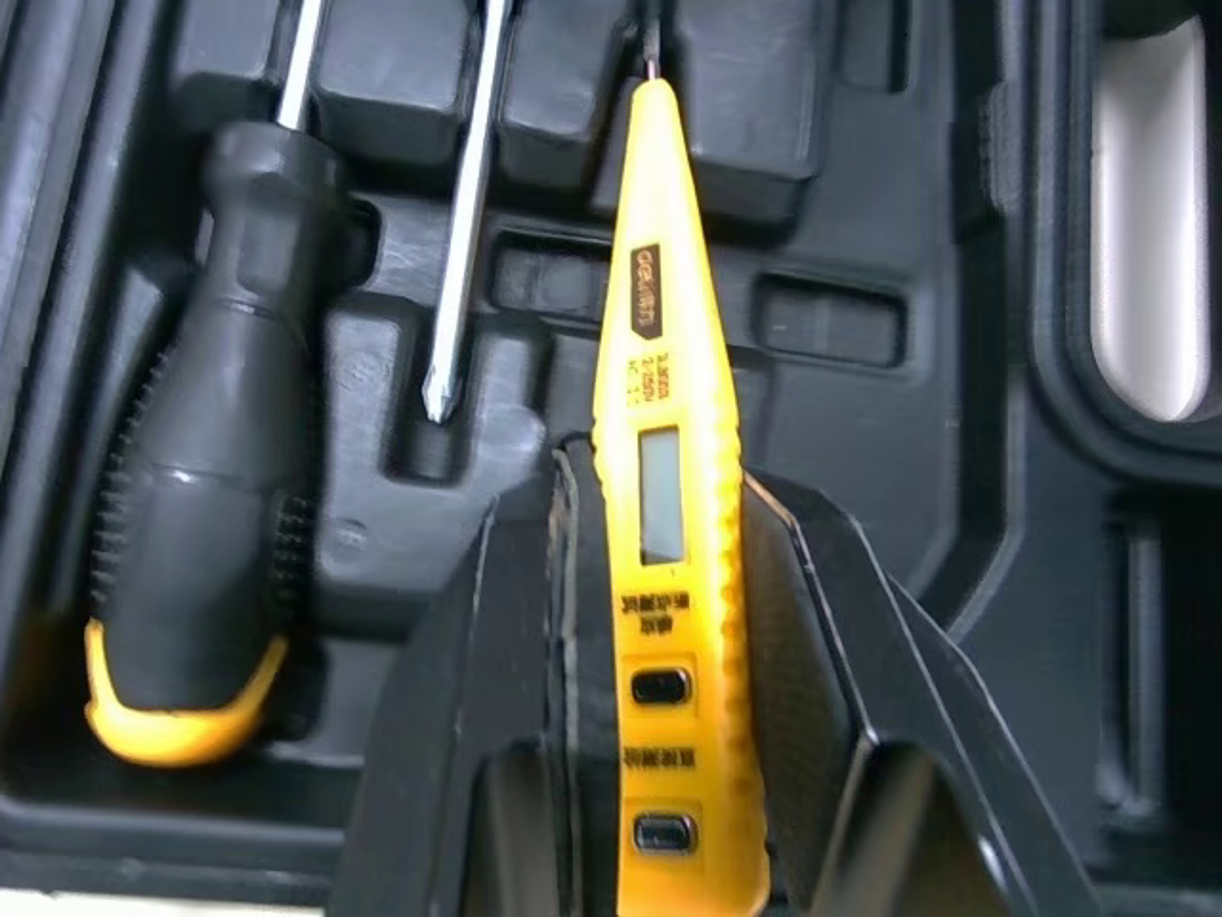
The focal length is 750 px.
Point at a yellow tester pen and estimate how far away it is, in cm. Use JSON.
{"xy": [659, 518], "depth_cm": 8.5}
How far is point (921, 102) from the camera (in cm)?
12.0
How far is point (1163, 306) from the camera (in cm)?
11.1
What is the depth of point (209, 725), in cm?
8.8
